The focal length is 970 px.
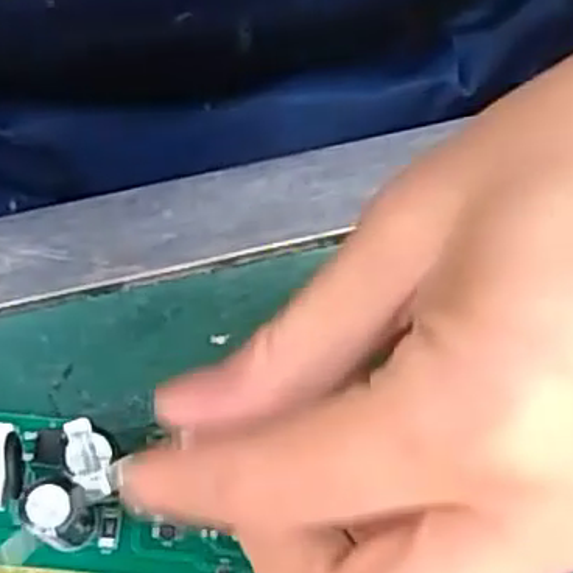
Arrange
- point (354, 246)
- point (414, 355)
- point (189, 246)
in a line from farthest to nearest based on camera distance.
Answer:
point (189, 246), point (354, 246), point (414, 355)

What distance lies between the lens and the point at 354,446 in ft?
0.456

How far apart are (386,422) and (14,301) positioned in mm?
127

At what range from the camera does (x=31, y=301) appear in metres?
0.234

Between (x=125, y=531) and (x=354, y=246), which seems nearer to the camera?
(x=354, y=246)

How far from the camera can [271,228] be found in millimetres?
246

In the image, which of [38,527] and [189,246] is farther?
[189,246]

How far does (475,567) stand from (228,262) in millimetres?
124

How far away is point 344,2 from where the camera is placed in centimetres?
30.3

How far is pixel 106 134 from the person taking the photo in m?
0.350

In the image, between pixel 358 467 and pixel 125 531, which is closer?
pixel 358 467

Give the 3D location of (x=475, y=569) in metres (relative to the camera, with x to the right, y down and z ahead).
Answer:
(0.027, 0.041, 0.138)

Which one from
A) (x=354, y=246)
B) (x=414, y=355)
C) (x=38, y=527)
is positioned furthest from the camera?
(x=38, y=527)

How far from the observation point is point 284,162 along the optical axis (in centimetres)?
25.3

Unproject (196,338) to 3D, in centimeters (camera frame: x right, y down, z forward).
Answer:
(-2.2, 1.3, 24.0)

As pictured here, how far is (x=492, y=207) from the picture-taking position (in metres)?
0.146

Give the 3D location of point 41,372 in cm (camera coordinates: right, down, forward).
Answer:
(-6.1, 2.2, 23.5)

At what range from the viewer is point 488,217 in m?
0.146

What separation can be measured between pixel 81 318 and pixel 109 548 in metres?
0.059

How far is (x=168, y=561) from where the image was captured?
0.700 ft

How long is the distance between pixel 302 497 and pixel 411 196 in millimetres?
53

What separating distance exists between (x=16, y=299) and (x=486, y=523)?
0.140 metres
